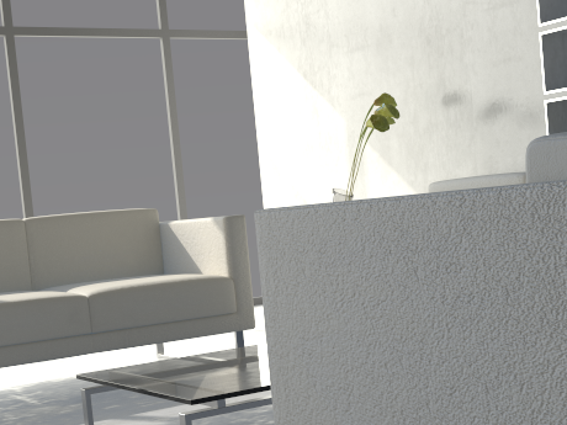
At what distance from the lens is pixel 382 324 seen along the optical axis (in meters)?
1.60

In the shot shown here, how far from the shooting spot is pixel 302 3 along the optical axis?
548 centimetres

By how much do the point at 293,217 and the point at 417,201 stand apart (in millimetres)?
334

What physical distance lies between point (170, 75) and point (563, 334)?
227 inches

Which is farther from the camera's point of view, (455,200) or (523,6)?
(523,6)

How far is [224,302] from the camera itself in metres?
4.11

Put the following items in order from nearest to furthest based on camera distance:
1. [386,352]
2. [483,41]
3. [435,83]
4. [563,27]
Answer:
[386,352] < [563,27] < [483,41] < [435,83]

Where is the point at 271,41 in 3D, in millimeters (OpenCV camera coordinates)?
(-57, -887, 5768)

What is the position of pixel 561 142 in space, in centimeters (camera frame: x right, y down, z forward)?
(36, -9, 139)

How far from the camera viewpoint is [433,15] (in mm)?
4615

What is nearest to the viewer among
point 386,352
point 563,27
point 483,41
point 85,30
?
point 386,352

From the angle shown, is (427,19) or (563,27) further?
(427,19)

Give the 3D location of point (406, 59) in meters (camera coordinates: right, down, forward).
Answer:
(0.54, -0.66, 4.80)

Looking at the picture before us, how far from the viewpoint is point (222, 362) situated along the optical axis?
9.83 feet

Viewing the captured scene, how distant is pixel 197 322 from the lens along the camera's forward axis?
4069mm

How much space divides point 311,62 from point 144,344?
79.9 inches

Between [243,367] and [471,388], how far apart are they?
4.84ft

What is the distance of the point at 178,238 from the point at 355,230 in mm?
2923

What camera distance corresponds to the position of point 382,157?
197 inches

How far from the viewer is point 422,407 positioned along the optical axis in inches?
60.4

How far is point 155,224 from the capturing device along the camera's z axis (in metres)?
4.65

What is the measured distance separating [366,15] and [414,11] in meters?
0.36
